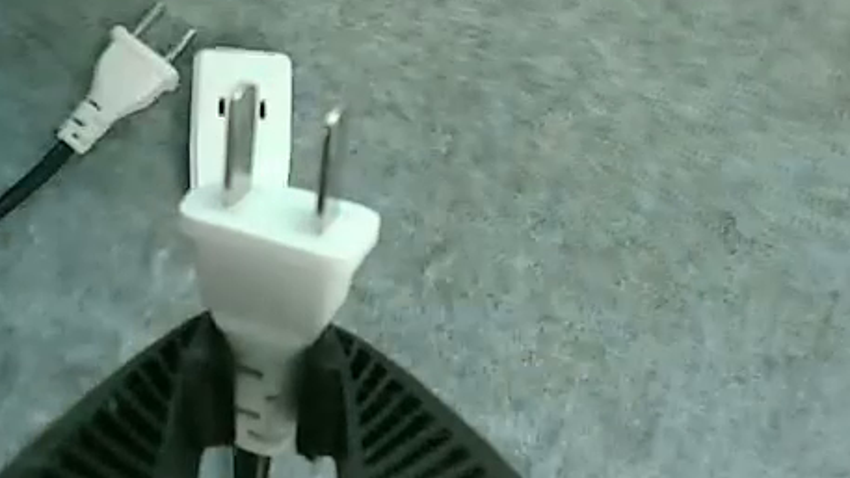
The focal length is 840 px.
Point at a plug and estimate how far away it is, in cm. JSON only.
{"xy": [132, 75], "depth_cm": 25.4}
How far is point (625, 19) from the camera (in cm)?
30.0
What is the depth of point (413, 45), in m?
0.284
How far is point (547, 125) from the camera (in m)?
0.283
